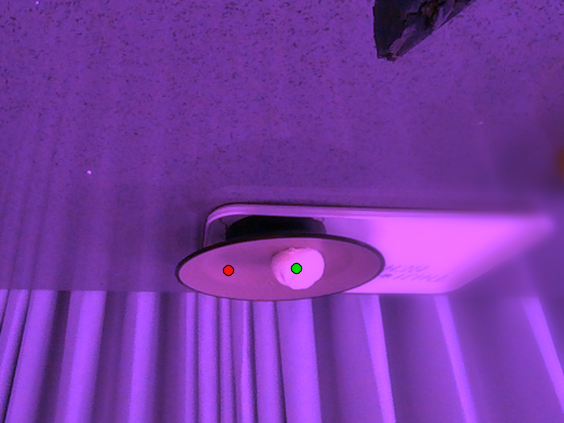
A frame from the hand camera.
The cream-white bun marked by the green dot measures 57 millimetres across.
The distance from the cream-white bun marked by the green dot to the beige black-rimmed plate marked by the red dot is 100 millimetres.
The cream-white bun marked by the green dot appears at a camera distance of 532 millimetres.
